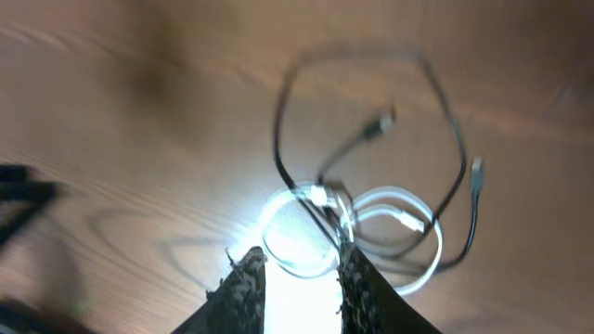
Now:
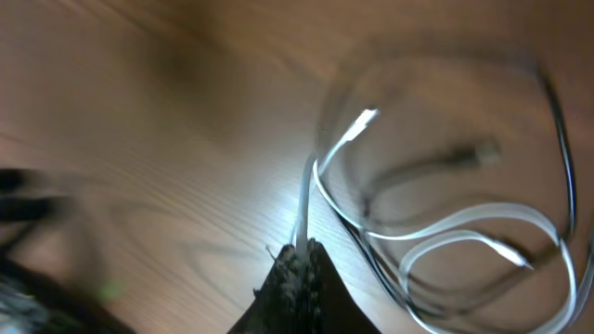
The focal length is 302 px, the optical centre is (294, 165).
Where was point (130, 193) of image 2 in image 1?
[106, 201]
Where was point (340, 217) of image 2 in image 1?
[296, 197]
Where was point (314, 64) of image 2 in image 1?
[263, 75]
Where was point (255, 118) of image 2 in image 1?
[219, 122]
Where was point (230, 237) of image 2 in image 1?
[203, 227]
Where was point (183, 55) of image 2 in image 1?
[154, 75]
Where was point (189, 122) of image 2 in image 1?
[161, 130]
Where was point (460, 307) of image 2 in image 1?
[394, 256]
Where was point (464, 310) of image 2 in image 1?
[396, 255]
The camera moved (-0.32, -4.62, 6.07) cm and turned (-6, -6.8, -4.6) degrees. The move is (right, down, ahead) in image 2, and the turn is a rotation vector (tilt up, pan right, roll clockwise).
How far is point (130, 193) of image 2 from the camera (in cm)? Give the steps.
Same point in image 1: (106, 201)
Lens distortion: small
With the camera's turn undone = (106, 201) rotated by (6, 6.8, 4.6) degrees = (152, 155)
Shift in y = 155 - 193 = -38 px
Pixels from centre = 155 - 165 = -10 px
Depth = (focal length * move down - pixels from centre * move ahead) / shift = (302 * (-4.62) - (-10) * 6.07) / (-38) = (-1395.24 - (-60.7)) / (-38) = -1334.54 / (-38) = 35.1 cm
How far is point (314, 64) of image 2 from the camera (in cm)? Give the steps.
Same point in image 1: (263, 75)
Lens distortion: small
With the camera's turn undone = (263, 75) rotated by (6, 6.8, 4.6) degrees = (307, 39)
Shift in y = 39 - 64 = -25 px
Pixels from centre = 39 - 165 = -126 px
Depth = (focal length * move down - pixels from centre * move ahead) / shift = (302 * (-4.62) - (-126) * 6.07) / (-25) = (-1395.24 - (-764.82)) / (-25) = -630.42 / (-25) = 25.2 cm
